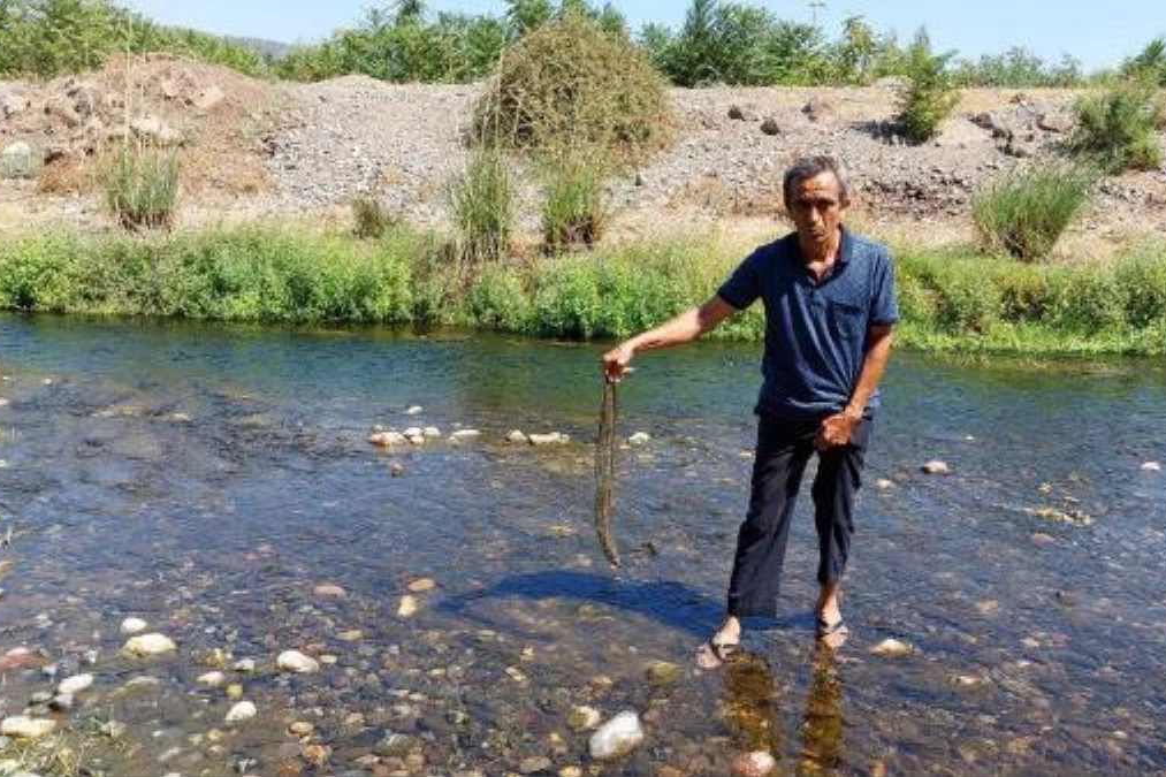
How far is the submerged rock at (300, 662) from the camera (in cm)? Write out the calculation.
Opposite edges: (276, 656), (319, 667)
True span ≈ 21.3 cm
Span in the image = √((319 - 276)² + (667 - 656)²) = 44 px
Focal length ≈ 1080 px
Distance from the camera = focal length · true span / span in the image = 1080 · 21.3 / 44 = 522.8 cm
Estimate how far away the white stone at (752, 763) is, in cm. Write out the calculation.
Opposite edges: (734, 764), (776, 764)
True span ≈ 17.5 cm
Span in the image = 776 - 734 = 42 px
Distance from the camera = focal length · true span / span in the image = 1080 · 17.5 / 42 = 450.0 cm
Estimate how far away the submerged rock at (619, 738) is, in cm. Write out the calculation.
Opposite edges: (589, 755), (640, 721)
True span ≈ 25.9 cm
Span in the image = √((640 - 589)² + (755 - 721)²) = 61 px
Distance from the camera = focal length · true span / span in the image = 1080 · 25.9 / 61 = 458.6 cm
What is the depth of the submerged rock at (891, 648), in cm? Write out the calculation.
Opposite edges: (870, 648), (912, 648)
True span ≈ 21.6 cm
Span in the image = 912 - 870 = 42 px
Distance from the camera = focal length · true span / span in the image = 1080 · 21.6 / 42 = 555.4 cm
